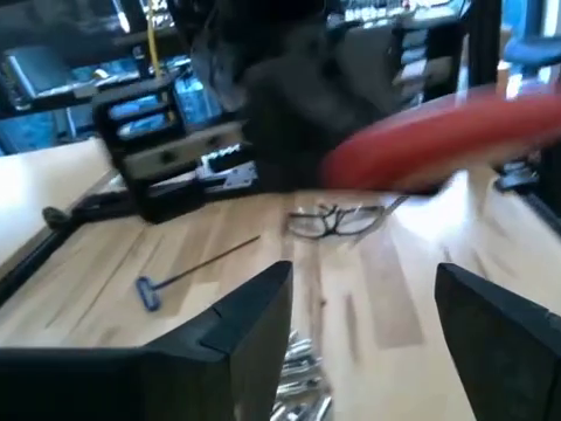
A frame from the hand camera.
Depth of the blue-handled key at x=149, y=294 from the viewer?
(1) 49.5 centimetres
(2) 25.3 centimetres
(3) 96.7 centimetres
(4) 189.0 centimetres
1
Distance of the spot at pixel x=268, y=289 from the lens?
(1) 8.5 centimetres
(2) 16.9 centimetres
1
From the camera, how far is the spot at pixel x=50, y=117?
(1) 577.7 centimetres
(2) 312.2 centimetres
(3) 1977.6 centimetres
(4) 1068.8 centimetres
2
